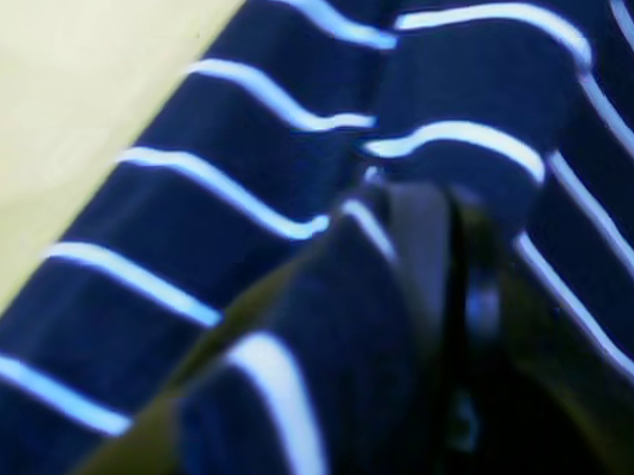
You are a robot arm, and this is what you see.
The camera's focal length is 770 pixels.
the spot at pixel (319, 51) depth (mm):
219
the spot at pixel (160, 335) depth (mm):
192
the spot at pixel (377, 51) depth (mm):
225
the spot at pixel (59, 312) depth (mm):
189
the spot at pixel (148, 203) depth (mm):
198
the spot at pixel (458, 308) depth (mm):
97
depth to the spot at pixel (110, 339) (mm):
189
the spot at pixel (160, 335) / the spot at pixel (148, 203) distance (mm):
33
